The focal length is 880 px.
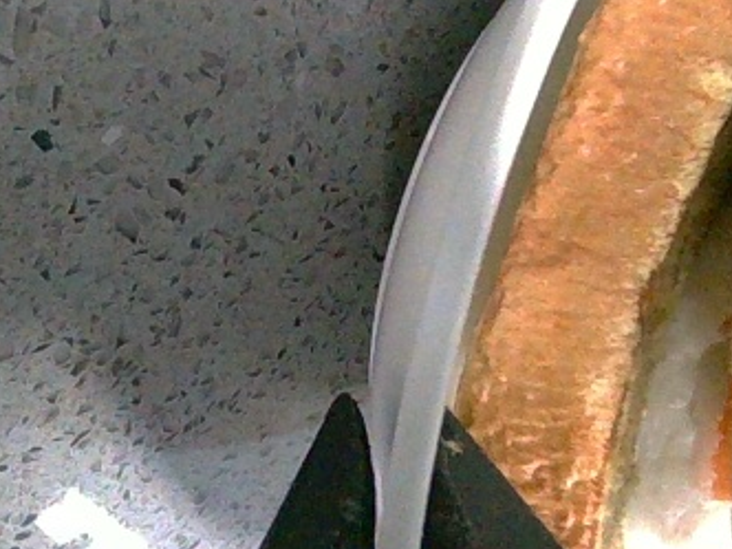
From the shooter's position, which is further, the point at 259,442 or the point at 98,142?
the point at 259,442

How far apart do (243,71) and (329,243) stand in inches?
1.31

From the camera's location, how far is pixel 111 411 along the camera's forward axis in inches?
4.43

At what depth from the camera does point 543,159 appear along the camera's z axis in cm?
9.5

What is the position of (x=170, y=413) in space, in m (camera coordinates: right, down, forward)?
(-0.027, 0.019, 0.120)

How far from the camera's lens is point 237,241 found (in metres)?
0.114

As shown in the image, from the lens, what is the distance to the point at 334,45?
110 mm

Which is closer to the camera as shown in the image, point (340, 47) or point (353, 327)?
point (340, 47)

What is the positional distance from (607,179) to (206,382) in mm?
61

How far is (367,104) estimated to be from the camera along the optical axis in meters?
0.119

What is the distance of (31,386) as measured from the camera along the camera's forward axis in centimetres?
10.2

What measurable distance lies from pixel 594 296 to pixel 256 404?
58 mm

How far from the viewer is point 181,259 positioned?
0.108 meters

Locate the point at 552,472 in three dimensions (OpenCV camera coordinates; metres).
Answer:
(0.020, 0.022, 0.099)

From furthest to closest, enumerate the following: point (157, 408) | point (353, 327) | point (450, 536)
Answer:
point (353, 327), point (157, 408), point (450, 536)

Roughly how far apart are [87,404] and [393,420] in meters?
0.045

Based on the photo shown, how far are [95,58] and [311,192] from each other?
39mm

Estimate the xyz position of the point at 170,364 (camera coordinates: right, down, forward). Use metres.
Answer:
(-0.026, 0.012, 0.116)

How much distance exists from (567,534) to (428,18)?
6.8 centimetres

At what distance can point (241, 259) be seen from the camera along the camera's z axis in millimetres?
116

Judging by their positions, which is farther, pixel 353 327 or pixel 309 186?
pixel 353 327

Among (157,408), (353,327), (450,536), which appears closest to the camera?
(450,536)

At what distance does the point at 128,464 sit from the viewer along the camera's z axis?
0.393ft
